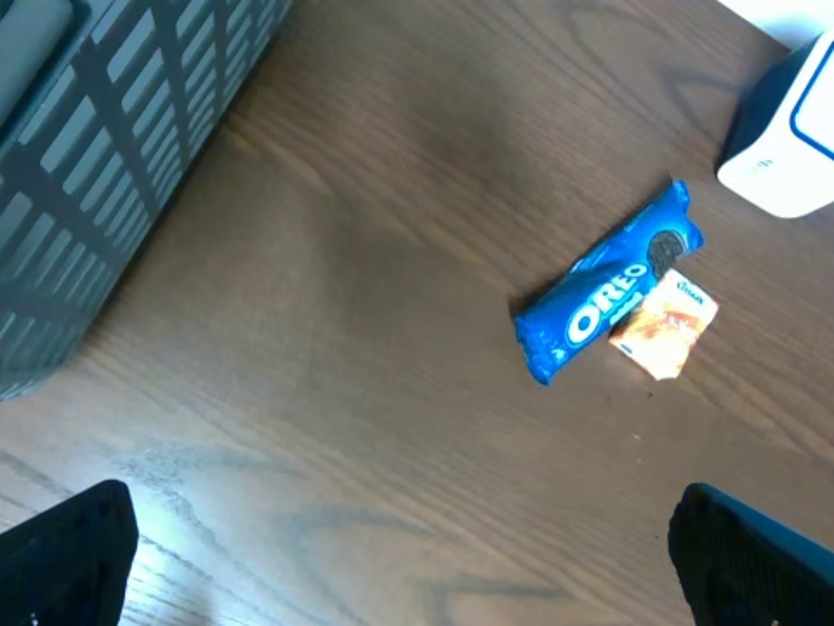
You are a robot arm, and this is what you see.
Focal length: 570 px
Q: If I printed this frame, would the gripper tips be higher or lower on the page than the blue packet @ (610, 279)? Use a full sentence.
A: The gripper tips are lower in the frame.
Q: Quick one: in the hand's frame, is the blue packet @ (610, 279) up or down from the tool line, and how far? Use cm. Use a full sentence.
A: In the end effector's frame, the vertical correction needed to align with the blue packet @ (610, 279) is 8.5 cm down.
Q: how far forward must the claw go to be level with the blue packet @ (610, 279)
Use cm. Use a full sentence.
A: The gripper's remaining advance to be level with the blue packet @ (610, 279) is 31.0 cm.
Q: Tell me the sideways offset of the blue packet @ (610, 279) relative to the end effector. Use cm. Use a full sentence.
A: Centering the tool tip on the blue packet @ (610, 279) calls for a sideways translation of 15.4 cm right.
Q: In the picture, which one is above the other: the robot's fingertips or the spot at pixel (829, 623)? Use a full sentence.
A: The robot's fingertips appear above the spot at pixel (829, 623) in the picture.
